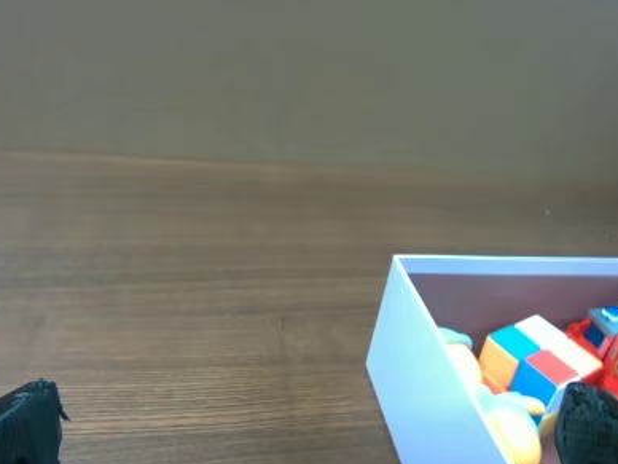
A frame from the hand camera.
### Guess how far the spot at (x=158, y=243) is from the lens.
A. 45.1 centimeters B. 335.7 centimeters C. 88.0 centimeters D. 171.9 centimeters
A.

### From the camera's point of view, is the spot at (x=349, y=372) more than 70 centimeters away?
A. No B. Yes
A.

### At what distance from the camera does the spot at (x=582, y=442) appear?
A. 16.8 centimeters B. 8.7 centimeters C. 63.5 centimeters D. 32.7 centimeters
B.

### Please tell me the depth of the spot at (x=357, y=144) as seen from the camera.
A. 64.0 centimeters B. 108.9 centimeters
A.

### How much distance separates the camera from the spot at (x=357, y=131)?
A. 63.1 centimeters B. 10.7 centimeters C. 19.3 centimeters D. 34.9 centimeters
A.

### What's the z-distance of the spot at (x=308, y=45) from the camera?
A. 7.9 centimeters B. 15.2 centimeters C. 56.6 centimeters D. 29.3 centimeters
C.

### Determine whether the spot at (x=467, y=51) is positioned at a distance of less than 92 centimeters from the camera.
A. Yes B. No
A.

